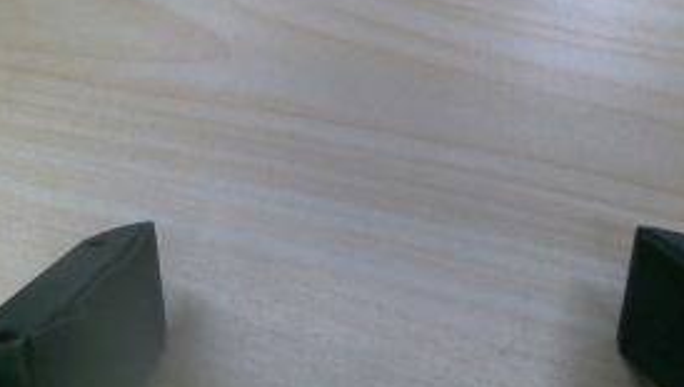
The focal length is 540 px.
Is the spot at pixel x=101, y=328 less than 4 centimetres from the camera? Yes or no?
No.
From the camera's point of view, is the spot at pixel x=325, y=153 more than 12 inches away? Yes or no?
No.
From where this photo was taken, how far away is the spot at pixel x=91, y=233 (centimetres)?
12.6 centimetres.
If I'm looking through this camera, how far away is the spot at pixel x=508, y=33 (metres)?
0.147 metres.
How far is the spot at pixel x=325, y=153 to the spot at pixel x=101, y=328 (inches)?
2.8 inches.
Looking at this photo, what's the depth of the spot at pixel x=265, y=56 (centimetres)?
14.6 centimetres.
